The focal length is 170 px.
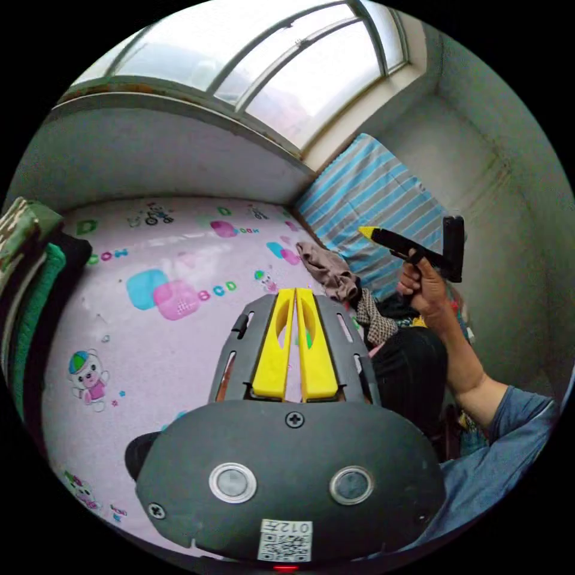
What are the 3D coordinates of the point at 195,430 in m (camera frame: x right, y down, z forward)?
(-0.032, 0.047, 0.040)

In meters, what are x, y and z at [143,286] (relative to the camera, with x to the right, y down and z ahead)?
(-0.448, -0.019, 0.403)

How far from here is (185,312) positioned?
0.459 meters

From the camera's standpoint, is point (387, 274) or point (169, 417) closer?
point (169, 417)

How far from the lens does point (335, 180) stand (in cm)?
127.2

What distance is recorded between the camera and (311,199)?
1432mm

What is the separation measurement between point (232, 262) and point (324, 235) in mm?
997

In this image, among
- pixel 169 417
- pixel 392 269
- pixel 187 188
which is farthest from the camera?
pixel 392 269

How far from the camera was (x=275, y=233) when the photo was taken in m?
1.118

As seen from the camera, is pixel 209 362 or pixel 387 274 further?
pixel 387 274

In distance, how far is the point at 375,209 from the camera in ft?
3.876

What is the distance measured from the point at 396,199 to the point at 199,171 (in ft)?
4.612

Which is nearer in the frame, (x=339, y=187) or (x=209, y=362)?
(x=209, y=362)

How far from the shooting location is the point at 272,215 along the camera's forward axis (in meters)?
1.283

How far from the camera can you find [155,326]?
377 mm

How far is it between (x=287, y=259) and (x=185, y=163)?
2.586 feet

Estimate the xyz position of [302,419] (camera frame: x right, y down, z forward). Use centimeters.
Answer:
(0.4, 4.3, 4.8)

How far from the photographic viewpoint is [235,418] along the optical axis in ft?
0.151

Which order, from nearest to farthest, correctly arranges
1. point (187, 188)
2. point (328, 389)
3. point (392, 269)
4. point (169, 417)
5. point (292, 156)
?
point (328, 389), point (169, 417), point (187, 188), point (292, 156), point (392, 269)

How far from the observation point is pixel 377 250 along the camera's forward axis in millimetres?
1239

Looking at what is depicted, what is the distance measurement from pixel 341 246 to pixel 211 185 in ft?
3.598

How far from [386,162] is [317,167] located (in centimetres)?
64.2

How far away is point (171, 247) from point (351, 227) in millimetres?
1298
